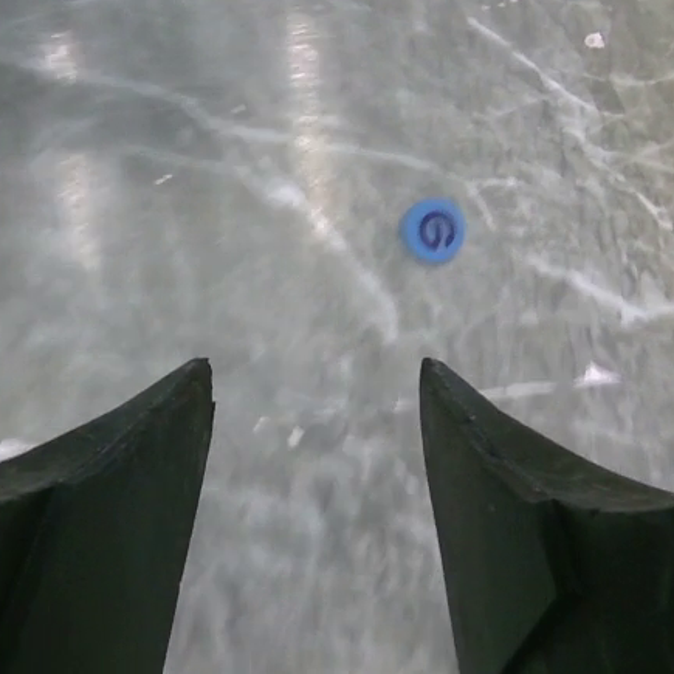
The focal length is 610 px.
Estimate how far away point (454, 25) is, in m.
0.310
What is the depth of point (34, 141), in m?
0.290
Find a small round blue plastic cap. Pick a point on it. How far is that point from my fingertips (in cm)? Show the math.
Where the fingertips would meet: at (313, 374), depth ~ 14.9 cm
Small round blue plastic cap: at (433, 228), depth ~ 31.2 cm
Ahead = object depth - fingertip depth = 31.2 - 14.9 = 16.3 cm
Right of the fingertips ~ 5.5 cm
Down from the fingertips ~ -5.4 cm
Total distance = sqrt(ahead**2 + right**2 + down**2) = sqrt(16.3**2 + 5.5**2 + (-5.4)**2) = 18.0 cm
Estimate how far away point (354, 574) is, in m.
0.312
